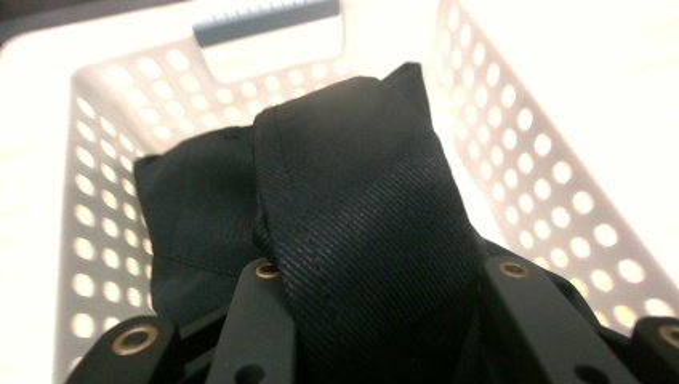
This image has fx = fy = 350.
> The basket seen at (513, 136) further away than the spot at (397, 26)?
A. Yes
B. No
B
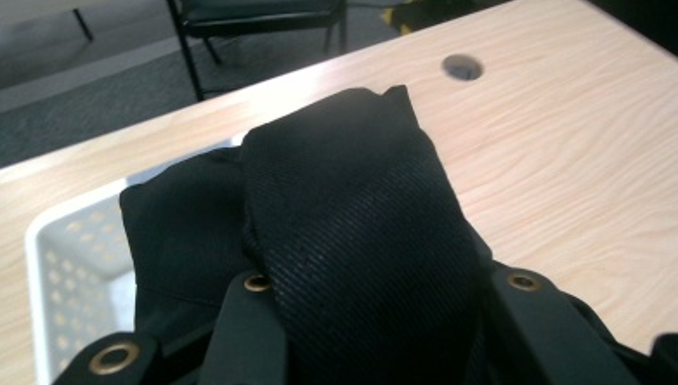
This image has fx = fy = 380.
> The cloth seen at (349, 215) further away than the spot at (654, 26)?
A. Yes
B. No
B
